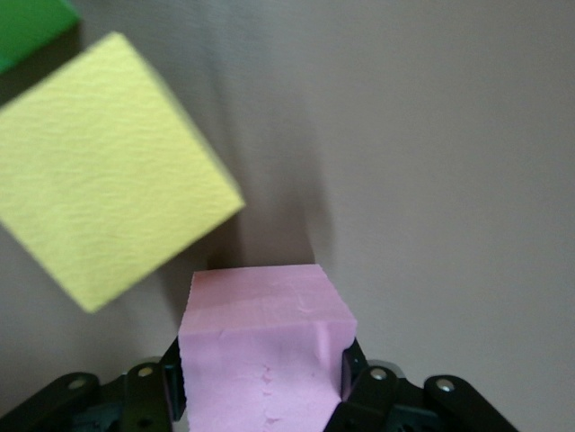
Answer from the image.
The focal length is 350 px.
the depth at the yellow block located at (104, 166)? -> 10.1 cm
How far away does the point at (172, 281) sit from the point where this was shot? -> 17.2 cm
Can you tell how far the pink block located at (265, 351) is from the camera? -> 11.8 cm
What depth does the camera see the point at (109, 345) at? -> 17.3 cm
